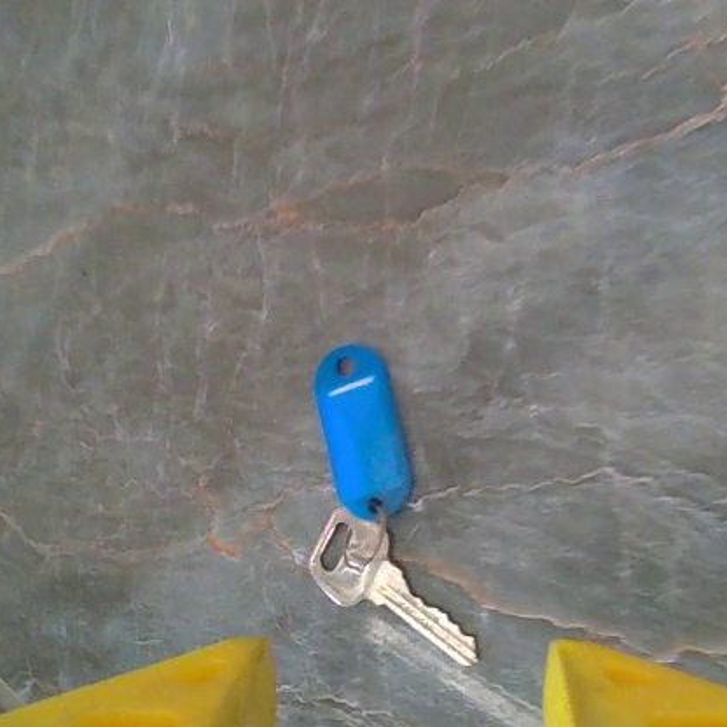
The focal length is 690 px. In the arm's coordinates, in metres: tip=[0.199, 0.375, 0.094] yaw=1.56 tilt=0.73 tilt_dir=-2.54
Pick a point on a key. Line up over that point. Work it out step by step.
Key: pixel (364, 437)
Where the gripper would land: (559, 599)
Offset right in the picture: about -0.048 m
Offset up in the picture: about 0.039 m
Picture right, in the arm's axes = (cos(yaw), sin(yaw)) = (cos(1.56), sin(1.56)) = (0.011, 1.000)
Picture up, in the arm's axes = (-sin(yaw), cos(yaw)) = (-1.000, 0.011)
Move = offset right * picture right + offset up * picture up = -0.048 * (0.011, 1.000) + 0.039 * (-1.000, 0.011) = (-0.040, -0.048) m
Goal = tip + move = (0.199, 0.375) + (-0.040, -0.048) = (0.159, 0.327) m
Distance to move = sqrt((-0.040)^2 + (-0.048)^2) = 0.062 m
Lined up to begin with (within 0.02 m)? 0.062 >= 0.02, so no
